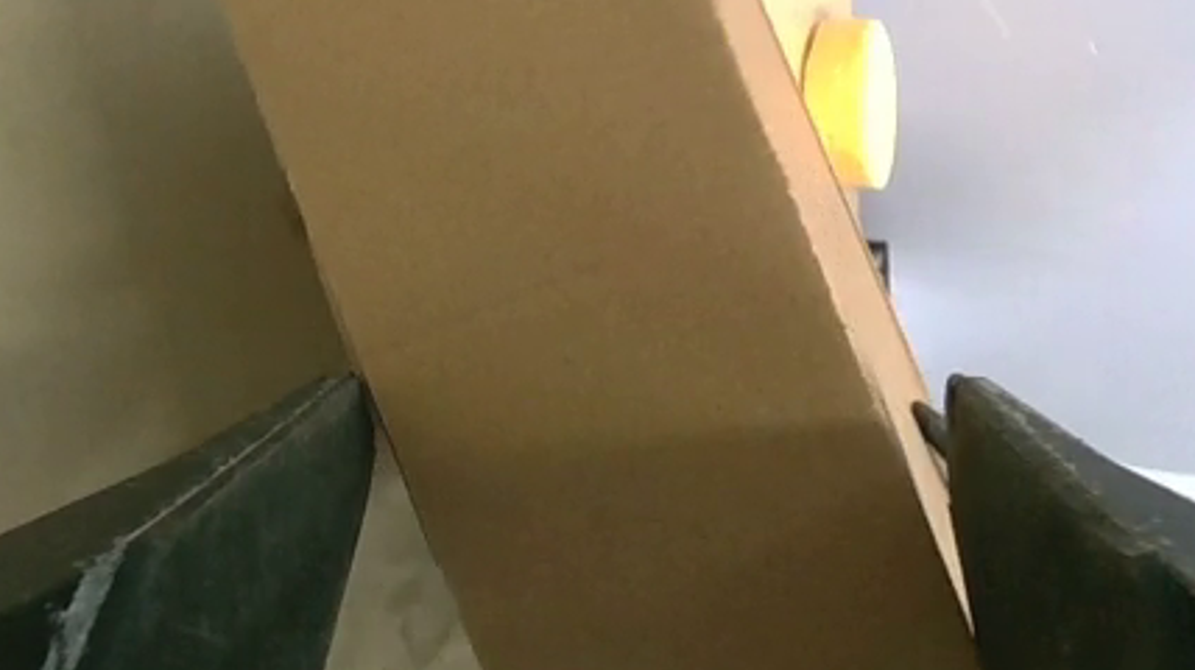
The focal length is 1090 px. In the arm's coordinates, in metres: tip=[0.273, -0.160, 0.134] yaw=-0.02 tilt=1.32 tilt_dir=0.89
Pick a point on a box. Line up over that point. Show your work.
Box: pixel (618, 322)
Where the gripper would land: (14, 346)
Offset right in the image ≈ -0.016 m, ignoring height (the point only appears right of the landing spot because of the viewpoint)
Offset up in the image ≈ 0.011 m
Image right, in the arm's axes = (cos(yaw), sin(yaw)) = (cos(-0.02), sin(-0.02)) = (1.000, -0.020)
Image up, in the arm's axes = (-sin(yaw), cos(yaw)) = (0.020, 1.000)
Move = offset right × image right + offset up × image up = -0.016 × (1.000, -0.020) + 0.011 × (0.020, 1.000) = (-0.016, 0.011) m
Target = tip + move = (0.273, -0.160) + (-0.016, 0.011) = (0.257, -0.149) m
Length of the move = √((-0.016)² + 0.011²) = 0.019 m
Lined up already (within 0.02 m)? 0.019 < 0.02, so yes
